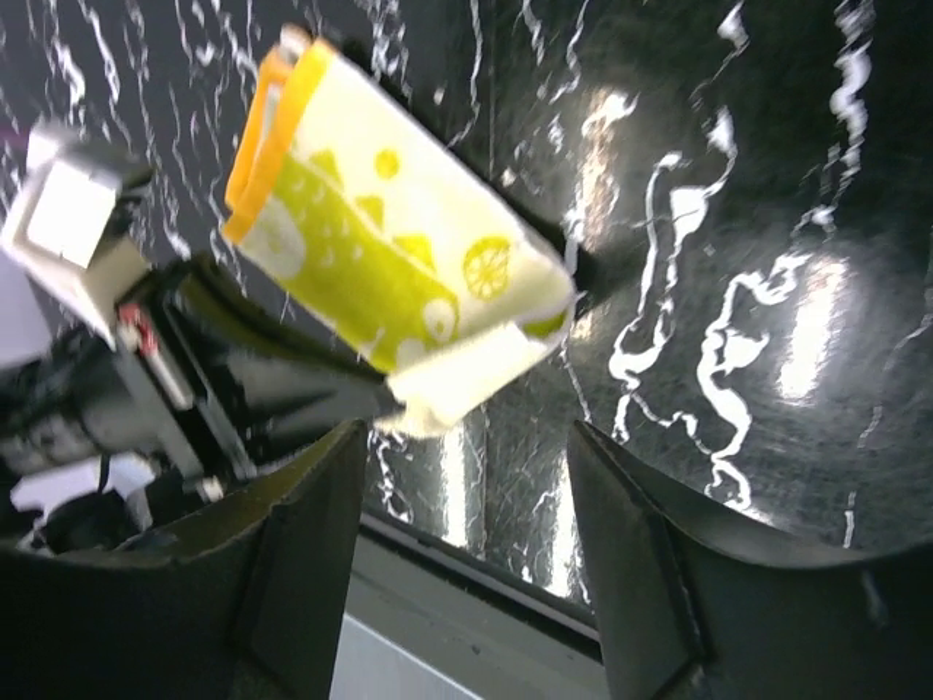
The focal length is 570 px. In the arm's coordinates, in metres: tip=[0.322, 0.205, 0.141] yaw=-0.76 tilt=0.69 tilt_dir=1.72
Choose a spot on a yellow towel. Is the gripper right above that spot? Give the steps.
Yellow towel: at (381, 234)
Where the gripper would land: (632, 284)
Offset right in the image ≈ -0.128 m
Offset up in the image ≈ 0.008 m
Image right, in the arm's axes = (cos(yaw), sin(yaw)) = (cos(-0.76), sin(-0.76)) = (0.725, -0.689)
Image up, in the arm's axes = (-sin(yaw), cos(yaw)) = (0.689, 0.725)
Move = offset right * image right + offset up * image up = -0.128 * (0.725, -0.689) + 0.008 * (0.689, 0.725) = (-0.087, 0.094) m
Goal = tip + move = (0.322, 0.205) + (-0.087, 0.094) = (0.235, 0.299) m
Length of the move = sqrt((-0.087)^2 + 0.094^2) = 0.128 m
Lined up (within 0.02 m)? 0.128 >= 0.02, so no
